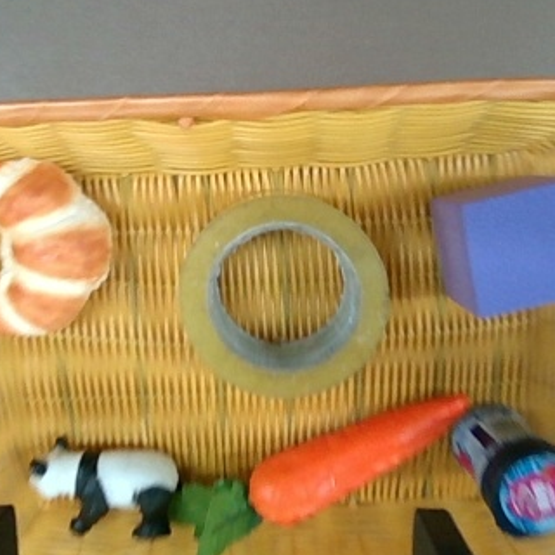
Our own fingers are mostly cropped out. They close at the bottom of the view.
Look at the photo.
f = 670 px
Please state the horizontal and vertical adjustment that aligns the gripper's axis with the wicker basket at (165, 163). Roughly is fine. 4 cm to the left / 12 cm up
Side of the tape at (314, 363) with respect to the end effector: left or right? Right
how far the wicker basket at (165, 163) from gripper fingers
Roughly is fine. Roughly 26 cm
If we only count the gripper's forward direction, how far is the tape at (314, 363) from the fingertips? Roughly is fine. Roughly 21 cm
